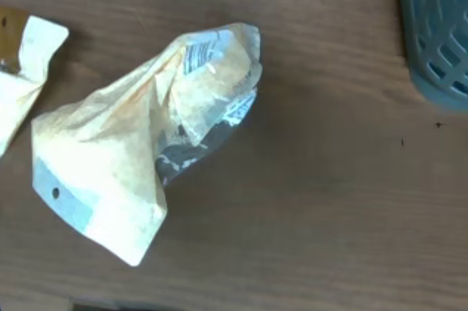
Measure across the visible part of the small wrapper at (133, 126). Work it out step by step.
Real span: about 17.2 cm
Endpoints: (65, 220), (202, 31)
Span in the image = sqrt((202 - 65)^2 + (220 - 31)^2) = 233 px
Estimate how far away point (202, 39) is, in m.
0.36
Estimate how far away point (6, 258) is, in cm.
34.3
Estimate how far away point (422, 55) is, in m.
0.38
